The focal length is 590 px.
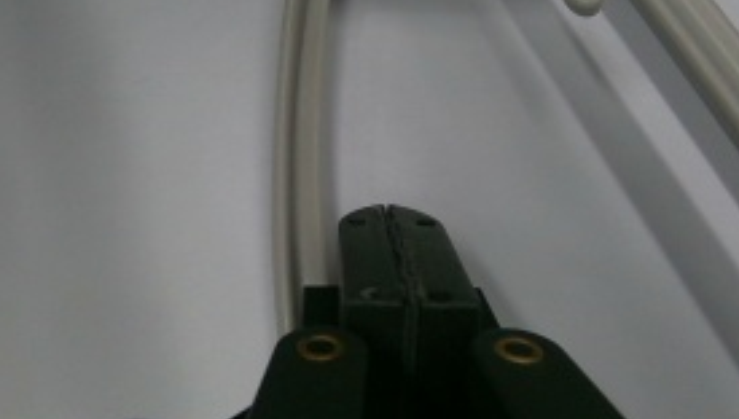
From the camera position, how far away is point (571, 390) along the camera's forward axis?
2.60 inches

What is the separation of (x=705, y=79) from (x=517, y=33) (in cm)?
4.5

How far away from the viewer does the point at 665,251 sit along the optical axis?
11.6 cm

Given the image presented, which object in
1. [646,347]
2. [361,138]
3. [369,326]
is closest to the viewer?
[369,326]

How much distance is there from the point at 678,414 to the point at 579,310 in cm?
2.3

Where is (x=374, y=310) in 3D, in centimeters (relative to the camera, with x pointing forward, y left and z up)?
(7.9, -0.1, -1.4)

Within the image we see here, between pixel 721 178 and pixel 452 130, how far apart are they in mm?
55

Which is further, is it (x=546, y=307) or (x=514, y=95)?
(x=514, y=95)

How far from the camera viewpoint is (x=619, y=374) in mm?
104

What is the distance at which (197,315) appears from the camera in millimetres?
105

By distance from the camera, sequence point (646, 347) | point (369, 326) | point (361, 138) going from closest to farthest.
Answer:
point (369, 326)
point (646, 347)
point (361, 138)

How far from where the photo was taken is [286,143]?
12.3 cm

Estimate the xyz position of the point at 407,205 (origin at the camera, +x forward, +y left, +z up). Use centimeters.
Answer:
(12.8, -0.8, 0.1)

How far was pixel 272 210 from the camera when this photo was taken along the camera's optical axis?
0.383ft

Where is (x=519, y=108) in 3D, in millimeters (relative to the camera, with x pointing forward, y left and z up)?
(137, -34, 23)

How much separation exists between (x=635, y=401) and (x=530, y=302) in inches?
0.93

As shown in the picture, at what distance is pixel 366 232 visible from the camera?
100mm

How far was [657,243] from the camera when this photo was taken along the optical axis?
0.12 metres

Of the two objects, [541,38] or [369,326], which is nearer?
[369,326]

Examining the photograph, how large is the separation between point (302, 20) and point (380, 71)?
0.075ft

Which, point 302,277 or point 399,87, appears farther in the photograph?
point 399,87

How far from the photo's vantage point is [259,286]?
0.11m
